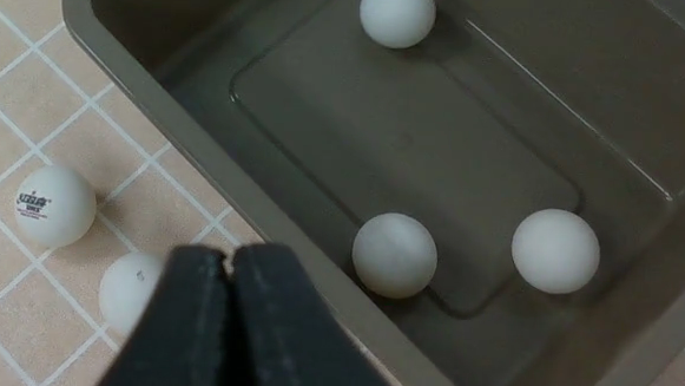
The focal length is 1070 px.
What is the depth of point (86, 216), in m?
0.521
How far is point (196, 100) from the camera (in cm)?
57.9
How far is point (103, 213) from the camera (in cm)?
55.0
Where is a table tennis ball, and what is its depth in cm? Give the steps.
Pixel: (555, 247)
Endpoints: (512, 252), (599, 252)
Apparent size = 599 − 512 = 87 px
Actual size ≈ 3.9 cm
Depth = focal length × actual size ÷ apparent size = 1070 × 3.9 ÷ 87 = 48.0 cm
